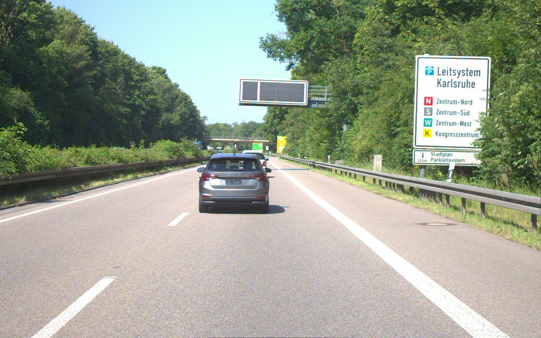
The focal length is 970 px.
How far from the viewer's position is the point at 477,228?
18.9 meters

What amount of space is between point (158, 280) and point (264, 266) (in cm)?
185

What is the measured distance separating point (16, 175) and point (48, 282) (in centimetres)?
1625

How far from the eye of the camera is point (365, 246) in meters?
15.3

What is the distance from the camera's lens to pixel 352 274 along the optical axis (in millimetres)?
11688

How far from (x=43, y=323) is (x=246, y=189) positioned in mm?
13714

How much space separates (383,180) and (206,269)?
97.2ft

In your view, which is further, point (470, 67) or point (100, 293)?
point (470, 67)

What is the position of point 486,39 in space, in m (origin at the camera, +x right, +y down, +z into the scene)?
(7.63, -4.40, 33.86)

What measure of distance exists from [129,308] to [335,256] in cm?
534

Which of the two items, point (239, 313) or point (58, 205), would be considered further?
point (58, 205)

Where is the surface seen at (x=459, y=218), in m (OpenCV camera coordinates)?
(4.29, 1.18, 21.75)

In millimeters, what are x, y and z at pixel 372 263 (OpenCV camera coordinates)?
(1386, 1301, 12856)

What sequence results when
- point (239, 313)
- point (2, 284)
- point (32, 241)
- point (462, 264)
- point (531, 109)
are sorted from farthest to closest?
point (531, 109), point (32, 241), point (462, 264), point (2, 284), point (239, 313)

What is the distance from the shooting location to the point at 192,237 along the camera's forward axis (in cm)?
1645

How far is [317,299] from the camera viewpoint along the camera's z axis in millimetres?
9895

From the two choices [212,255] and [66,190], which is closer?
[212,255]

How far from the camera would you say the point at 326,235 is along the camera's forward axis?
16833 millimetres

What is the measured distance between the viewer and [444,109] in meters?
31.4

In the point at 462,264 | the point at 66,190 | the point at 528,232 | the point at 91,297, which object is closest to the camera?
the point at 91,297

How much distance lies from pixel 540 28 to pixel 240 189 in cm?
991

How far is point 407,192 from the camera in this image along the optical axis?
32.9 m

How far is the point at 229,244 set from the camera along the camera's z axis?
15.3 meters
